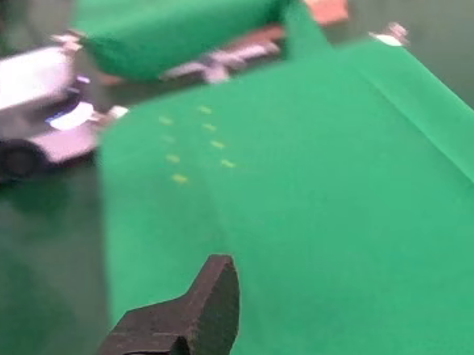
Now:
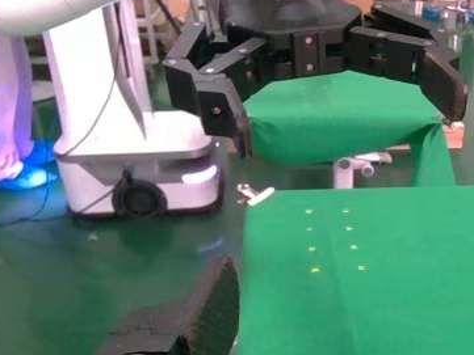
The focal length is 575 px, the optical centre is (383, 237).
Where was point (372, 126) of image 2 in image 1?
[225, 11]
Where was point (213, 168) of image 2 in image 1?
[86, 106]
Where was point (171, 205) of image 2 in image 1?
[54, 157]
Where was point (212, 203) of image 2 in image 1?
[97, 144]
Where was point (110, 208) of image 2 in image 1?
out of view
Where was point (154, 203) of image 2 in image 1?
[35, 161]
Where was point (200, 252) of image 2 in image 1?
[100, 197]
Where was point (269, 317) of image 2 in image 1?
[137, 243]
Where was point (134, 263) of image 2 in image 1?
[34, 228]
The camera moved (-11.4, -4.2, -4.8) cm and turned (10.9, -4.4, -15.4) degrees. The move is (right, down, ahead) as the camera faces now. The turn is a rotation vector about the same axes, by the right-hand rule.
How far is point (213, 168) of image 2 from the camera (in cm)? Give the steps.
Match in image 1: (86, 106)
Lens distortion: small
With the camera's turn undone = (86, 106) rotated by (-10.9, 4.4, 15.4) degrees = (176, 156)
Disparity in x = 176 - 213 = -37 px
Pixels from centre = 176 - 383 = -207 px
Depth = (focal length * move right - pixels from centre * move ahead) / disparity = (575 * (-11.4) - (-207) * (-4.8)) / (-37) = (-6555 - 993.6) / (-37) = -7548.6 / (-37) = 204.0 cm
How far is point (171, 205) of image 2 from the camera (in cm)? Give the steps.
Match in image 1: (54, 157)
Lens distortion: small
With the camera's turn undone = (54, 157) rotated by (-10.9, 4.4, 15.4) degrees = (133, 193)
Disparity in x = 133 - 171 = -38 px
Pixels from centre = 133 - 383 = -250 px
Depth = (focal length * move right - pixels from centre * move ahead) / disparity = (575 * (-11.4) - (-250) * (-4.8)) / (-38) = (-6555 - 1200) / (-38) = -7755 / (-38) = 204.1 cm
